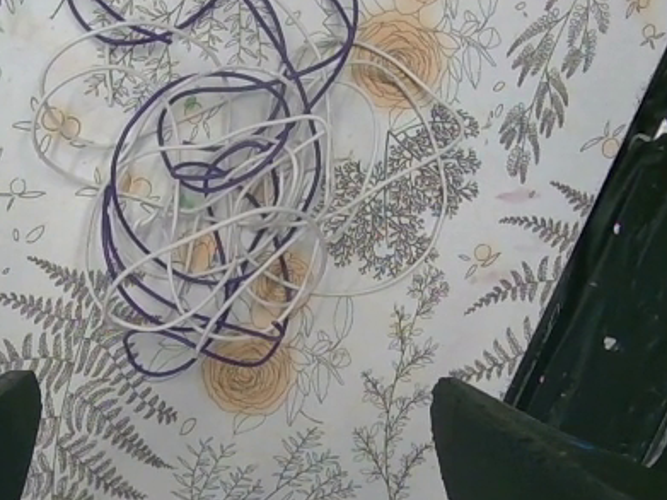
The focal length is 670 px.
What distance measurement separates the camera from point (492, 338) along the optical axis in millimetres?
312

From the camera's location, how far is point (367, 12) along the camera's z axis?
0.968 feet

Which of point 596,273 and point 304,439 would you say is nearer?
point 304,439

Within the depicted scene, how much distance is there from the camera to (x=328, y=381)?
297mm

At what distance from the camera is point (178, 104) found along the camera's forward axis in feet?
0.92

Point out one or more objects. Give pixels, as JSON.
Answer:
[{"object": "cables", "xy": [202, 234]}]

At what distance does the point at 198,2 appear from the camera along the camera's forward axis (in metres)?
0.28

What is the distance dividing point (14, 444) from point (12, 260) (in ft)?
0.54

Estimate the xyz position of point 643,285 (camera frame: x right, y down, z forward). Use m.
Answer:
(0.142, 0.017, 0.329)

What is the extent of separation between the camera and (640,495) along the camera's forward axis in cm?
8.4

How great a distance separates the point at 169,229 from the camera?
0.919ft

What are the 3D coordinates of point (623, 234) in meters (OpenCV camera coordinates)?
(0.131, -0.006, 0.327)

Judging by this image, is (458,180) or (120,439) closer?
(120,439)

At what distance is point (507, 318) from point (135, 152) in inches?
7.07

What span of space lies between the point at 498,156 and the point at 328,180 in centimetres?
7.6

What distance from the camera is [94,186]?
0.27 metres

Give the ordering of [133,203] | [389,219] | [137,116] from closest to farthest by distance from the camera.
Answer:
[137,116] → [133,203] → [389,219]
